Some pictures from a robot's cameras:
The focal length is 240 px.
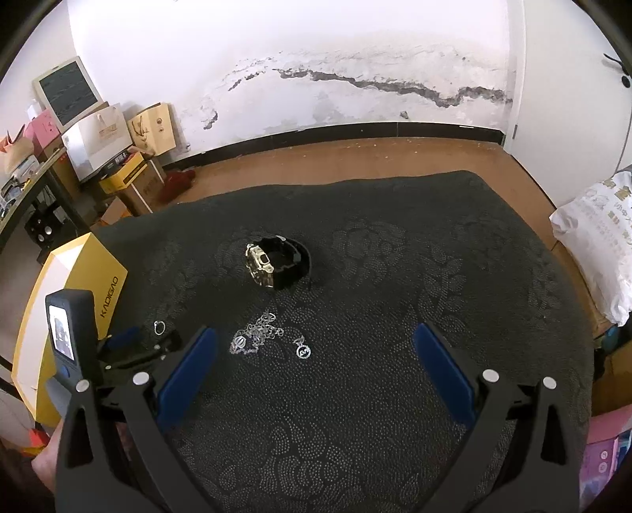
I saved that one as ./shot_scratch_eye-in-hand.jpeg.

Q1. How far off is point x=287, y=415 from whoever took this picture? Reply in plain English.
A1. Estimated at 18.6 cm.

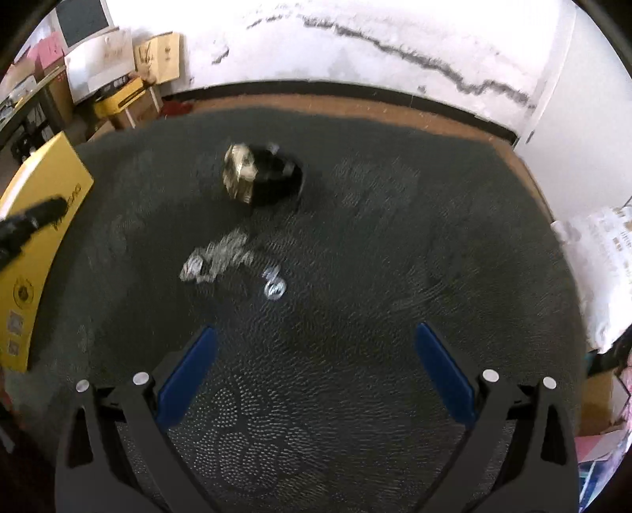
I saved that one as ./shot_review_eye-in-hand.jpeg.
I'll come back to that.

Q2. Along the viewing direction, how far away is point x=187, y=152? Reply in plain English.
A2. Approximately 25.7 cm.

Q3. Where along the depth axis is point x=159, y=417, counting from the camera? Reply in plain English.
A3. Around 5.1 cm.

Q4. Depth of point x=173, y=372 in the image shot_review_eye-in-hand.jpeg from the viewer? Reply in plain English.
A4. About 6.9 cm from the camera.

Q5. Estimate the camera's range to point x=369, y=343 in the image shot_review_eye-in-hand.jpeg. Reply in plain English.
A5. Depth: 15.4 cm.

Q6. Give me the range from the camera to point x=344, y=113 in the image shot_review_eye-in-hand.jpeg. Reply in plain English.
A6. I'd say 112.0 cm.

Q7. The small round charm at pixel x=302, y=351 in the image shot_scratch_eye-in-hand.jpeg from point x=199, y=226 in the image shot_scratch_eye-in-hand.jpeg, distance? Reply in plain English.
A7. approx 27.7 cm

